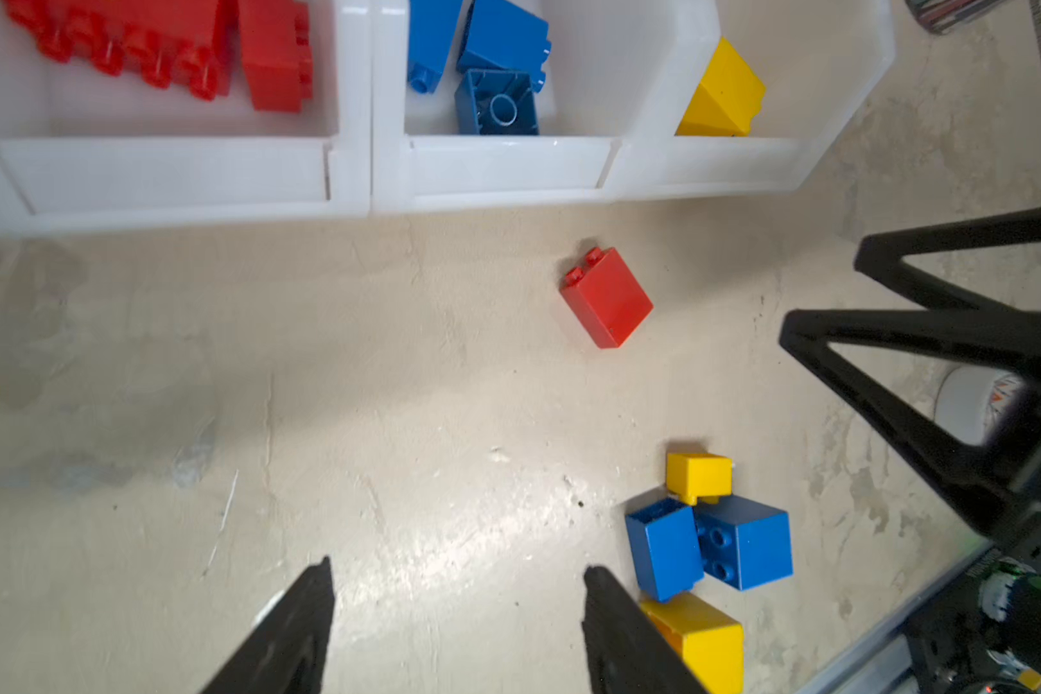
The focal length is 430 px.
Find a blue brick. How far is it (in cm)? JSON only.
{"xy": [505, 42], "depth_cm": 20.4}
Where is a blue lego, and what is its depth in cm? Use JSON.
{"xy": [745, 528], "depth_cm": 22.1}
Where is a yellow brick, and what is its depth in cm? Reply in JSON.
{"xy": [702, 633], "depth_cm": 21.1}
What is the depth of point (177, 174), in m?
0.141
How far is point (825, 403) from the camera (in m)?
0.291
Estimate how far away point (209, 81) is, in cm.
16.6
